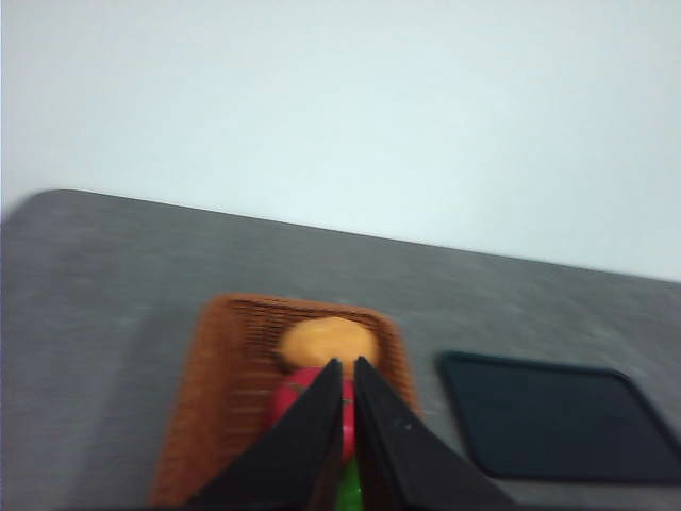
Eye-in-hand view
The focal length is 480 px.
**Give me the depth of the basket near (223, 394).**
43.6 centimeters

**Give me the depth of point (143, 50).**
61.7 centimeters

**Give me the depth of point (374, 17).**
62.9 centimeters

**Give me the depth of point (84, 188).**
71.3 centimeters

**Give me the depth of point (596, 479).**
47.6 centimeters

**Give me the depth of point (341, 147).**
72.8 centimeters

